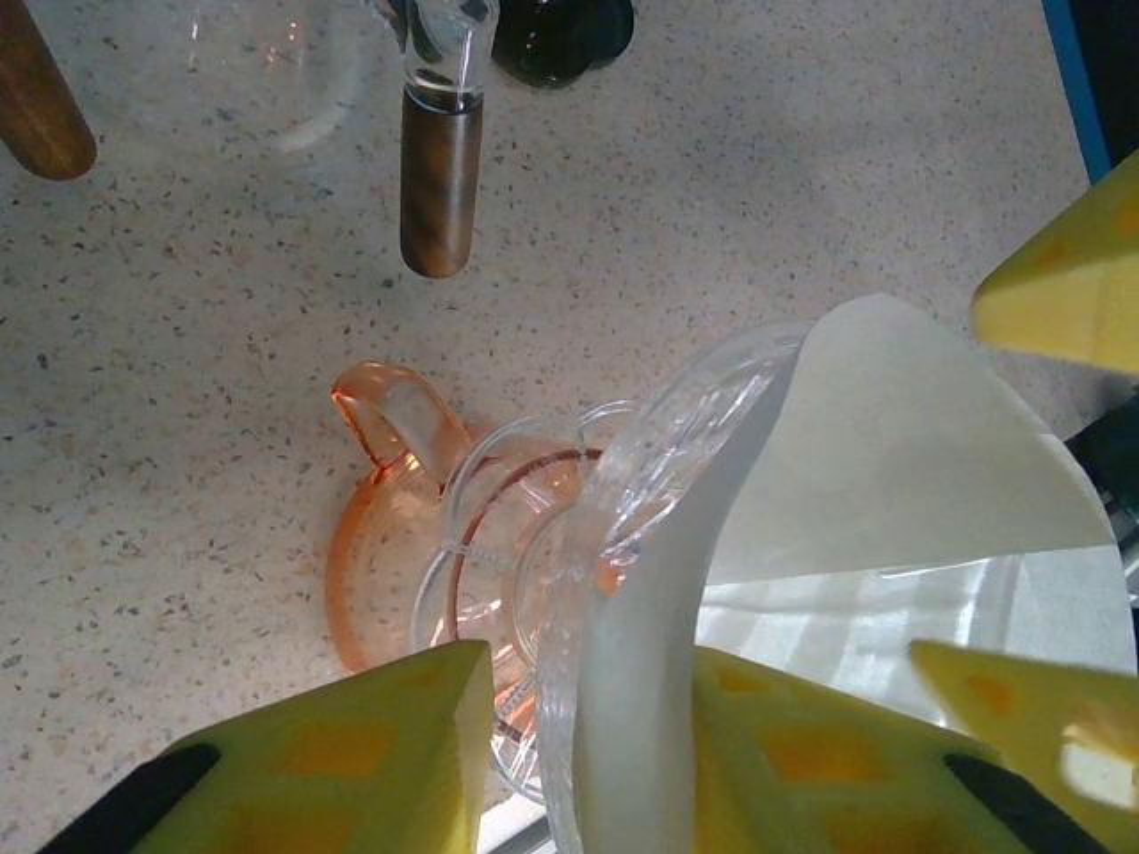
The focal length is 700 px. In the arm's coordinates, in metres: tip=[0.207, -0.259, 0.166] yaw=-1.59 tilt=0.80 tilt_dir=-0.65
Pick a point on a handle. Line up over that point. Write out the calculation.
Handle: at (394, 410)
Spot straight below the gripper: (335, 589)
Offset right in the image ≈ -0.002 m
Offset up in the image ≈ 0.049 m
Image right, in the arm's axes = (cos(yaw), sin(yaw)) = (cos(-1.59), sin(-1.59)) = (-0.019, -1.000)
Image up, in the arm's axes = (-sin(yaw), cos(yaw)) = (1.000, -0.019)
Move = offset right * image right + offset up * image up = -0.002 * (-0.019, -1.000) + 0.049 * (1.000, -0.019) = (0.049, 0.001) m
New position = tip + move = (0.207, -0.259) + (0.049, 0.001) = (0.256, -0.258) m
Length of the move = sqrt(0.049^2 + 0.001^2) = 0.049 m
Lined up to begin with (within 0.02 m)? 0.049 >= 0.02, so no
